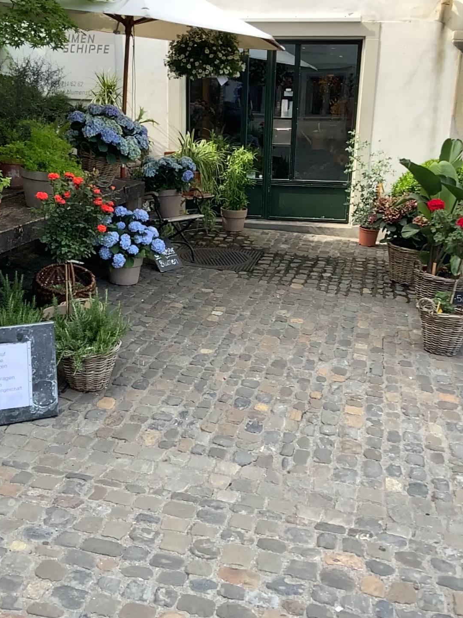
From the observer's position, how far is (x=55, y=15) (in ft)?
12.5

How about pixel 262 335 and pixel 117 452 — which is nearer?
pixel 117 452

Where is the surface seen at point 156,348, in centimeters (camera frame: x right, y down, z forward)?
(-46, 24, 417)

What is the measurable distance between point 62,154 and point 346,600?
313 centimetres

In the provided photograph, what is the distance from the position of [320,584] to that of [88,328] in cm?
183

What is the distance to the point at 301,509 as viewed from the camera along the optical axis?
2.70m

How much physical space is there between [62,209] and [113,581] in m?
2.04

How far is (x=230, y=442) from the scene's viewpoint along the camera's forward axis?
10.5 ft

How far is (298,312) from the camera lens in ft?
16.2

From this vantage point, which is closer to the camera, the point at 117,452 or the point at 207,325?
the point at 117,452

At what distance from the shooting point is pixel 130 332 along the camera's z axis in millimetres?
4401

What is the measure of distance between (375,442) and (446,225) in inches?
68.6

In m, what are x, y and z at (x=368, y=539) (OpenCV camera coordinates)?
(0.50, 0.84, 2.55)

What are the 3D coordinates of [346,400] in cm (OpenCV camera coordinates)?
(61, 49, 369)

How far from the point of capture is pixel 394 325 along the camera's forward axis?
4824mm

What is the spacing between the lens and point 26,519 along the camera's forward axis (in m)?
2.49

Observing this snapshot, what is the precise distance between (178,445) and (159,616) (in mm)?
1086

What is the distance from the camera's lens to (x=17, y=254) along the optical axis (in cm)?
388

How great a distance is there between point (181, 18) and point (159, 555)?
381cm

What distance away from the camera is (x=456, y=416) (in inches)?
141
